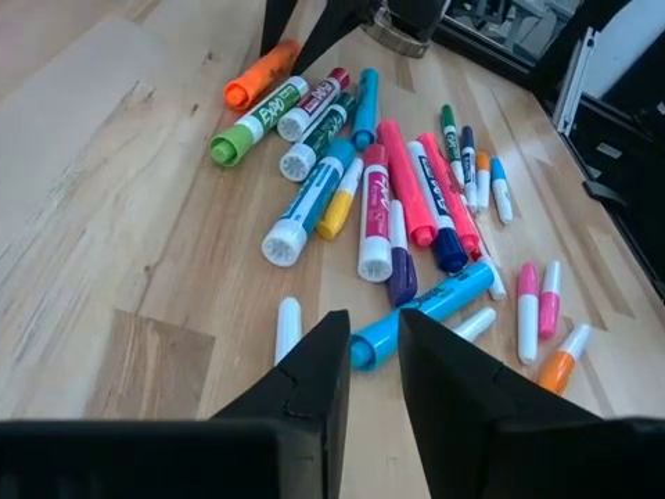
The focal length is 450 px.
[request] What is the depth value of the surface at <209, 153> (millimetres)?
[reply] approx. 261 millimetres
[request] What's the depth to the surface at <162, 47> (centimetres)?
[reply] approx. 31.6 centimetres
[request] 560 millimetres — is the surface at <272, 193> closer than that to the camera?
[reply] yes
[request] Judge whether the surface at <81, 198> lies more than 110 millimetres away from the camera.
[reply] yes
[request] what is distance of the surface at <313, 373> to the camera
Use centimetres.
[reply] approx. 7.1 centimetres
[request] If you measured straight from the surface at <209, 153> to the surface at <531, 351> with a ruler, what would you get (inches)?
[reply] approx. 8.5 inches
